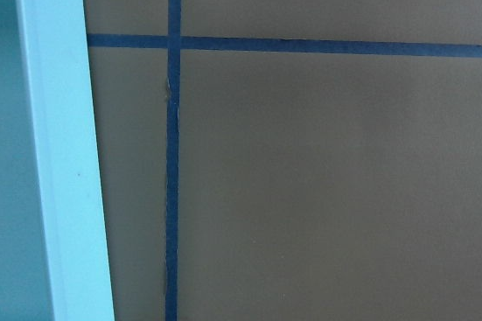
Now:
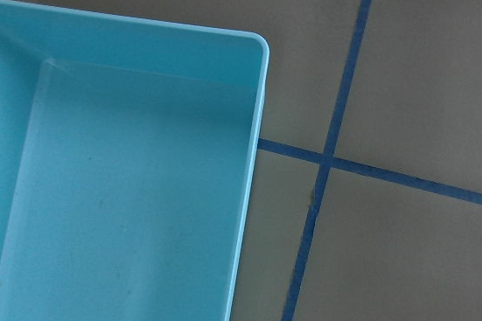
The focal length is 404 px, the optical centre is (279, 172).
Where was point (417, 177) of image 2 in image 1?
[282, 39]
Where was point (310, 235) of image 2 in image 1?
[176, 133]
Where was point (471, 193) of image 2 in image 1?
[346, 44]
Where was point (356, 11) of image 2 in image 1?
out of view
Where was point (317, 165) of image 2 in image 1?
[165, 50]
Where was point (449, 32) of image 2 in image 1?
out of view
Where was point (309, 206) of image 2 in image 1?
[166, 101]
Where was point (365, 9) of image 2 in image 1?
out of view
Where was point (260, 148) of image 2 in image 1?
[91, 45]
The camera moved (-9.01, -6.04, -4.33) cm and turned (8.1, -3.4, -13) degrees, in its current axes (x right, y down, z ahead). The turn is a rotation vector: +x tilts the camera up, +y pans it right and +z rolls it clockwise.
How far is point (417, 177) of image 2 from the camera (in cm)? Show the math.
In image 1: (282, 39)
Lens distortion: small
With the camera's turn undone = (282, 39) rotated by (-8.1, 3.4, 13) degrees = (328, 106)
Disparity in x = 328 − 417 = -89 px
Pixels from centre = 328 − 279 = 49 px
Depth = (focal length × move right − pixels from centre × move ahead) ÷ disparity = (404 × (-9.01) − 49 × (-4.33)) ÷ (-89) = (-3640.04 − (-212.17)) ÷ (-89) = -3427.87 ÷ (-89) = 38.5 cm
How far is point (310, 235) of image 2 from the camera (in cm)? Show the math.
In image 1: (176, 133)
Lens distortion: small
With the camera's turn undone = (176, 133) rotated by (-8.1, 3.4, 13) degrees = (206, 171)
Disparity in x = 206 − 310 = -104 px
Pixels from centre = 206 − 279 = -73 px
Depth = (focal length × move right − pixels from centre × move ahead) ÷ disparity = (404 × (-9.01) − (-73) × (-4.33)) ÷ (-104) = (-3640.04 − 316.09) ÷ (-104) = -3956.13 ÷ (-104) = 38.0 cm
